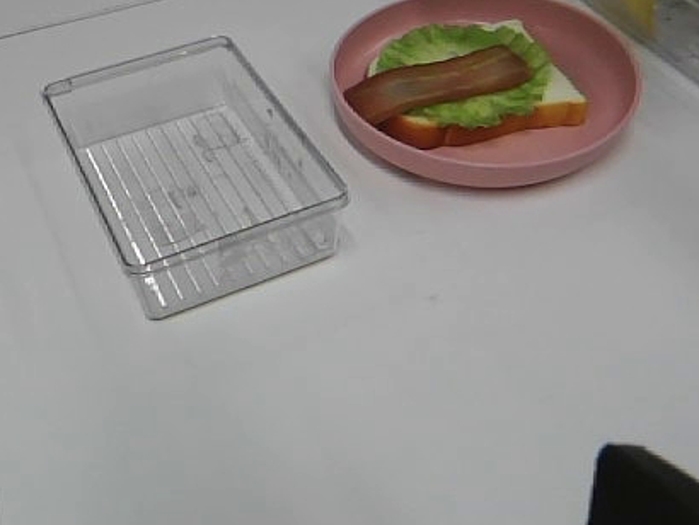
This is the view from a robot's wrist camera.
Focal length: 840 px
<question>The sandwich near (447, 84) less wide than 35 centimeters?</question>
<answer>yes</answer>
<question>how far away is the sandwich near (447, 84) from the camera in this shot</question>
<answer>approximately 56.2 centimeters</answer>
